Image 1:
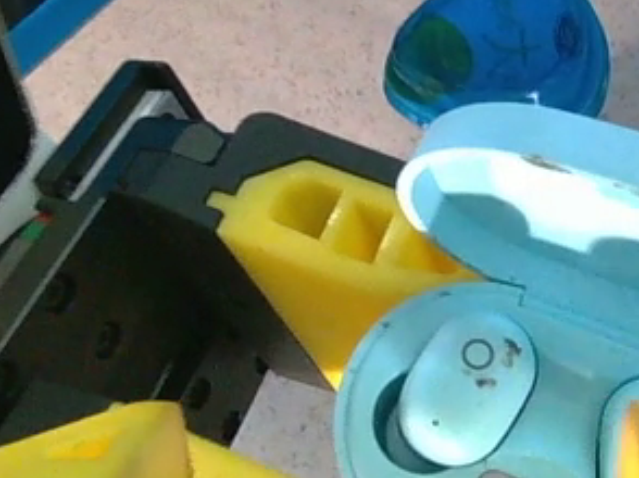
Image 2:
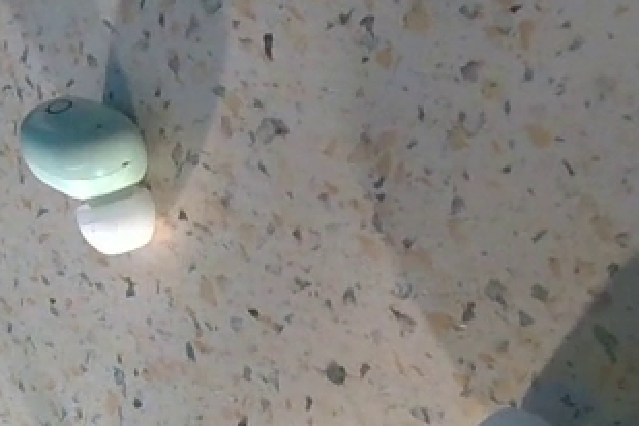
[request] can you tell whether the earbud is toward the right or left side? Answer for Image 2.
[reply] left
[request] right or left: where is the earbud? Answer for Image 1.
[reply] right
